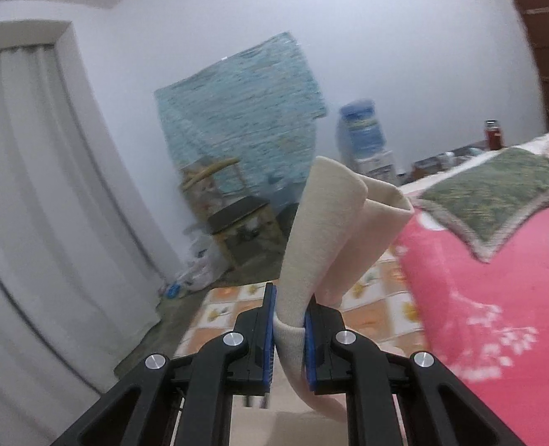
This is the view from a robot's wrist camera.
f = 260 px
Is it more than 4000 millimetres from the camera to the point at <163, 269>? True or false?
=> false
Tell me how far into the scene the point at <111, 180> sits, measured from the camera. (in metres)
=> around 1.623 metres
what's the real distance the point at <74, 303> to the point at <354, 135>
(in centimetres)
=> around 216.1 centimetres
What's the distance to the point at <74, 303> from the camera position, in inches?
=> around 44.6 inches
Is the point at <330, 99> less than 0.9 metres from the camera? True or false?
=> false
